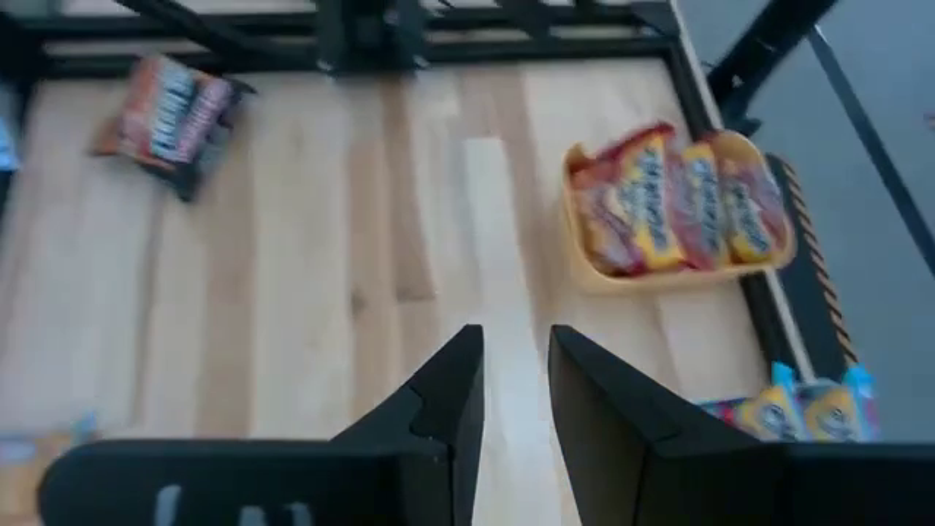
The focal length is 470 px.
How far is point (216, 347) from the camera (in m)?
0.428
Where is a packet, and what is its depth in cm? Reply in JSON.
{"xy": [167, 132], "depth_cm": 44.9}
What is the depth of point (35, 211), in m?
0.458
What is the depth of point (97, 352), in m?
0.416
